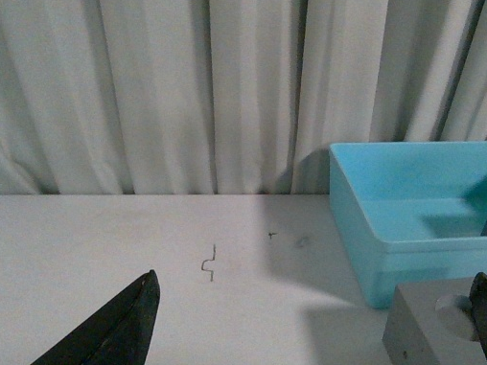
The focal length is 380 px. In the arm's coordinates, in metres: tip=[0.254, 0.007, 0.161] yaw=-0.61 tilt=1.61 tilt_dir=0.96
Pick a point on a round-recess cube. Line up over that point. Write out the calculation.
Round-recess cube: pixel (445, 357)
Spot straight below the gripper: below the image
Gap right in the image ≈ 0.124 m
Gap up in the image ≈ 0.111 m
Image right, in the arm's axes = (cos(yaw), sin(yaw)) = (cos(-0.61), sin(-0.61)) = (0.820, -0.573)
Image up, in the arm's axes = (-sin(yaw), cos(yaw)) = (0.573, 0.820)
Move = gap right × image right + gap up × image up = 0.124 × (0.820, -0.573) + 0.111 × (0.573, 0.820) = (0.165, 0.020) m
Target = tip + move = (0.254, 0.007) + (0.165, 0.020) = (0.419, 0.027) m
Length of the move = √(0.165² + 0.020²) = 0.166 m
Lined up before the move (within 0.02 m)? 0.166 ≥ 0.02, so no
